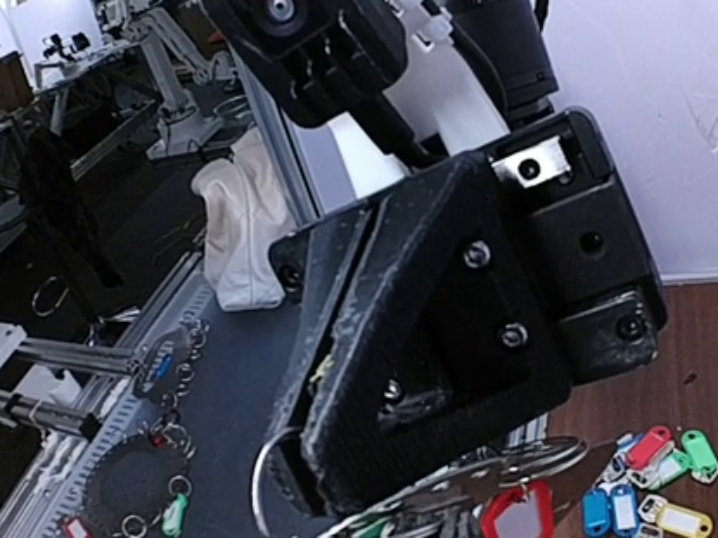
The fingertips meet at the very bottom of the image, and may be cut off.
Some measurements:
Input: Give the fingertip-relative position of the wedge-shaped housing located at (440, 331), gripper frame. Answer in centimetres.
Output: 0.1 centimetres right, then 0.9 centimetres up, then 5.2 centimetres forward
